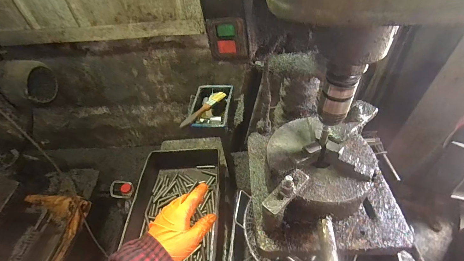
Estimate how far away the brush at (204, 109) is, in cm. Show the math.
Edge pixels: (179, 127), (224, 92)
Physical size parallel to the image plane: about 14.1 cm
Size in pixels = sqrt((224 - 179)^2 + (127 - 92)^2) = 57 px
Focal length: about 240 px
Distance = focal length * physical size / size in pixels = 240 * 14.1 / 57 = 59.4 cm
